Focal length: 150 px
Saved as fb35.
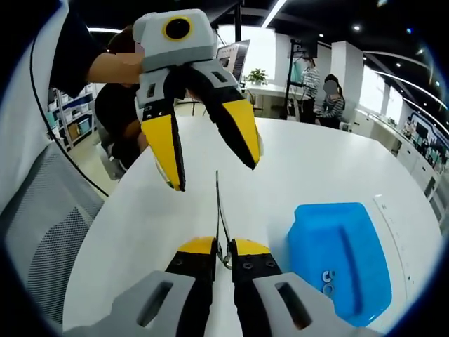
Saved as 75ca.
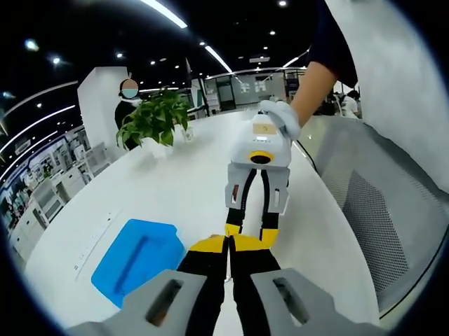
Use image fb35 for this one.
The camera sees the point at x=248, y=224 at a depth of 19.2cm.
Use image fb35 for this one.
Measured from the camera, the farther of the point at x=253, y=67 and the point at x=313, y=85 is the point at x=253, y=67.
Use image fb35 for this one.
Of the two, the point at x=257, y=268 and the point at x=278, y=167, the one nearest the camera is the point at x=257, y=268.
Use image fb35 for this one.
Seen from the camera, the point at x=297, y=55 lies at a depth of 116.7cm.
